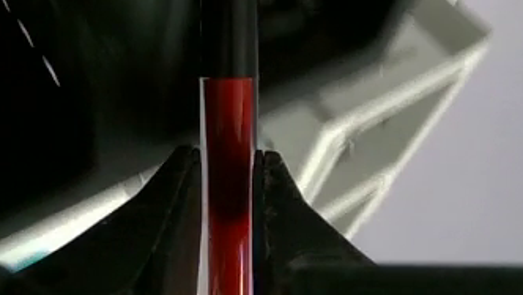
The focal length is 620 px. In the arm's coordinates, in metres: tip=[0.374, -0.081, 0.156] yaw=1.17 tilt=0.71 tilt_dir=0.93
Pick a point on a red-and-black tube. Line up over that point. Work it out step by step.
Red-and-black tube: pixel (229, 67)
Where the gripper would land: (203, 133)
Error right in the picture ≈ 0.006 m
Error up in the picture ≈ 0.030 m
Picture right, in the arm's axes = (cos(yaw), sin(yaw)) = (cos(1.17), sin(1.17)) = (0.390, 0.921)
Picture up, in the arm's axes = (-sin(yaw), cos(yaw)) = (-0.921, 0.390)
Move = error right · picture right + error up · picture up = 0.006 · (0.390, 0.921) + 0.030 · (-0.921, 0.390) = (-0.025, 0.017) m
New position = tip + move = (0.374, -0.081) + (-0.025, 0.017) = (0.349, -0.064) m
Distance to move = √((-0.025)² + 0.017²) = 0.030 m
Lined up before the move (within 0.02 m)? 0.030 ≥ 0.02, so no
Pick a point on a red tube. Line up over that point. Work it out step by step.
Red tube: pixel (226, 125)
Where the gripper would land: (203, 133)
Error right in the picture ≈ 0.000 m
Error up in the picture ≈ 0.022 m
Picture right, in the arm's axes = (cos(yaw), sin(yaw)) = (cos(1.17), sin(1.17)) = (0.390, 0.921)
Picture up, in the arm's axes = (-sin(yaw), cos(yaw)) = (-0.921, 0.390)
Move = error right · picture right + error up · picture up = 0.000 · (0.390, 0.921) + 0.022 · (-0.921, 0.390) = (-0.020, 0.009) m
New position = tip + move = (0.374, -0.081) + (-0.020, 0.009) = (0.354, -0.072) m
Distance to move = √((-0.020)² + 0.009²) = 0.022 m
Lined up before the move (within 0.02 m)? 0.022 ≥ 0.02, so no
